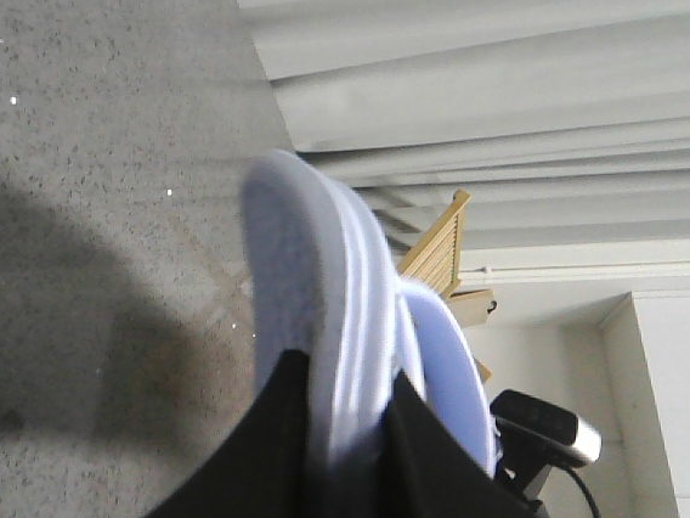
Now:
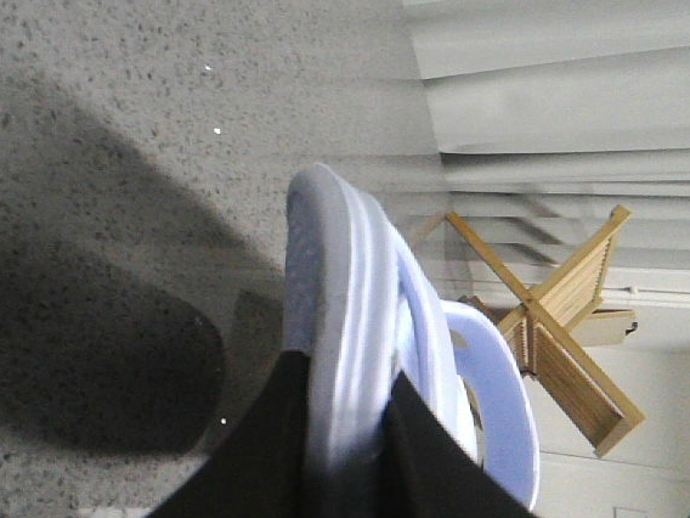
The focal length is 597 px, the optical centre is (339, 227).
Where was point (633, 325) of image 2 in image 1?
[492, 304]
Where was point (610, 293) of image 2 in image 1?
[467, 275]
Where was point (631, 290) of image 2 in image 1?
[485, 270]
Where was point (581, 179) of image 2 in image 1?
[427, 169]
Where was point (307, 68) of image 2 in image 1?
[124, 53]
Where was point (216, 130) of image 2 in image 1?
[12, 100]
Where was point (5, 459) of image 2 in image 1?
out of view
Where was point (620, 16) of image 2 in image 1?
[434, 16]
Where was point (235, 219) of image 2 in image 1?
[43, 188]
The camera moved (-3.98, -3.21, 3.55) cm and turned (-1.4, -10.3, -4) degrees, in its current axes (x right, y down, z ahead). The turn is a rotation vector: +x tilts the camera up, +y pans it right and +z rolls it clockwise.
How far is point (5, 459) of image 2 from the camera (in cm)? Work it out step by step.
Same point in image 1: out of view, so can't triangulate
Depth by eye ~ 16.7 cm
